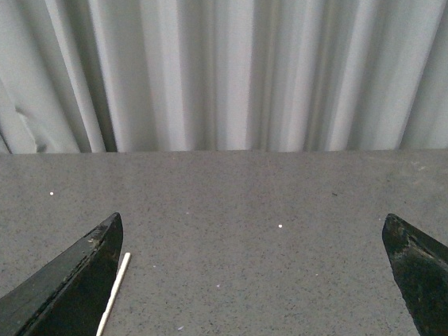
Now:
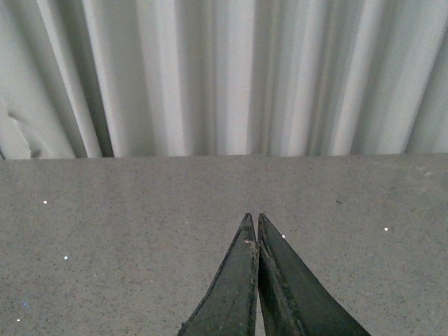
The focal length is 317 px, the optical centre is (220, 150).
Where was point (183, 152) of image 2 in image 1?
[185, 147]
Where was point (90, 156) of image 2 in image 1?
[94, 151]
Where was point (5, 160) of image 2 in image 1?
[12, 154]
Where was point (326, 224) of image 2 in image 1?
[322, 214]
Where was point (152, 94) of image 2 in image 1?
[155, 90]
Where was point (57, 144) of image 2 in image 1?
[62, 139]
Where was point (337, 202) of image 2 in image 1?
[333, 194]
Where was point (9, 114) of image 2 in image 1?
[17, 110]
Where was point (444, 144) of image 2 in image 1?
[438, 140]
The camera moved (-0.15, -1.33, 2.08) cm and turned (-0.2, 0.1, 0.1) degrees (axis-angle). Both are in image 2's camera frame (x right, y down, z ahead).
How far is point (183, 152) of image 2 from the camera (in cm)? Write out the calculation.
In image 1: (185, 147)
Lens distortion: small
Corrected for the turn = (185, 147) rotated by (0.2, -0.1, -0.1) degrees = (184, 146)
Disparity in y = 146 - 152 = -6 px, too small to triangulate
Depth ≈ 69.4 cm
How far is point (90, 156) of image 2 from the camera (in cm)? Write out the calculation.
In image 1: (94, 151)
Lens distortion: small
Corrected for the turn = (94, 151) rotated by (0.2, -0.1, -0.1) degrees = (93, 150)
Disparity in y = 150 - 156 = -6 px, too small to triangulate
Depth ≈ 68.2 cm
